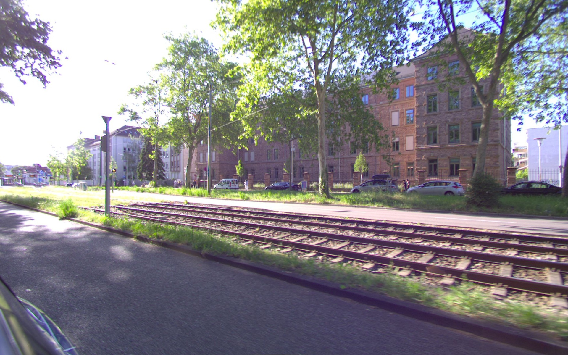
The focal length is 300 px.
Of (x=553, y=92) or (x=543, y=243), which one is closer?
(x=543, y=243)

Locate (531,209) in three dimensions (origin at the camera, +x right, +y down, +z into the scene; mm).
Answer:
(11881, 1529, 13902)

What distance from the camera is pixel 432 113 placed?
118 ft

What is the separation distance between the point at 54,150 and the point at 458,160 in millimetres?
69543

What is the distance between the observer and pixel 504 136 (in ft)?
119

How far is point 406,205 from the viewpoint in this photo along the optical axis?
17.4 m

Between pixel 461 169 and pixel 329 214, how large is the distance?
89.8 ft

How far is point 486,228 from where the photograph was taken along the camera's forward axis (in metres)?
8.88

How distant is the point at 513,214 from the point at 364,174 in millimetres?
28018

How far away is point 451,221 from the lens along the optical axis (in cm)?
1114

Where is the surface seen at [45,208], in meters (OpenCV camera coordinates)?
(-12.06, 1.58, 15.22)

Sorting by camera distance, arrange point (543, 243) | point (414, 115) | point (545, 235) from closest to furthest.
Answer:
point (543, 243)
point (545, 235)
point (414, 115)

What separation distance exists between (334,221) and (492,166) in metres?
29.4

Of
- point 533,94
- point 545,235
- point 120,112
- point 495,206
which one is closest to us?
point 545,235

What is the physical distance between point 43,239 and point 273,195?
2013cm

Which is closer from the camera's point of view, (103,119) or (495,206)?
(103,119)

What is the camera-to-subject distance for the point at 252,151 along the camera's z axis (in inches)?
2529

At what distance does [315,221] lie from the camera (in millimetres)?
11529

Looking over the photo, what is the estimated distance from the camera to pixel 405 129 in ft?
142

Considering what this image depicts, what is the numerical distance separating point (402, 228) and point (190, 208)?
12385mm

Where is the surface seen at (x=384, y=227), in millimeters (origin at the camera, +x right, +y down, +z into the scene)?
(3532, 1667, 9935)

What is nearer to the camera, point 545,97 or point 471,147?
point 545,97

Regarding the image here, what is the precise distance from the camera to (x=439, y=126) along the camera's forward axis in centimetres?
3532
